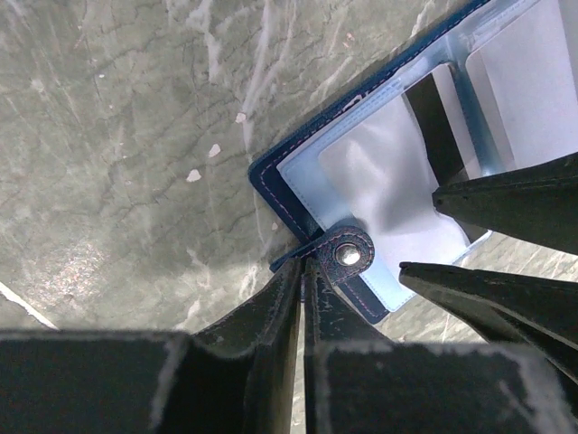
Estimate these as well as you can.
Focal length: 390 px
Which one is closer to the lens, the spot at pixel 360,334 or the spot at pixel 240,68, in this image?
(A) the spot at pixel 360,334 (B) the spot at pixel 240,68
A
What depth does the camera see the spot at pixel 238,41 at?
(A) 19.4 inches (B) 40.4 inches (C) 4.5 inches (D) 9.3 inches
C
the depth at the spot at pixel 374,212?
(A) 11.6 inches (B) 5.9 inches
B
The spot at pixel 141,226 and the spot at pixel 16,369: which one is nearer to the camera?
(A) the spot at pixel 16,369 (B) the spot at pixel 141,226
A
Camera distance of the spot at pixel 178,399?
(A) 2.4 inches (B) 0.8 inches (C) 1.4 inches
C
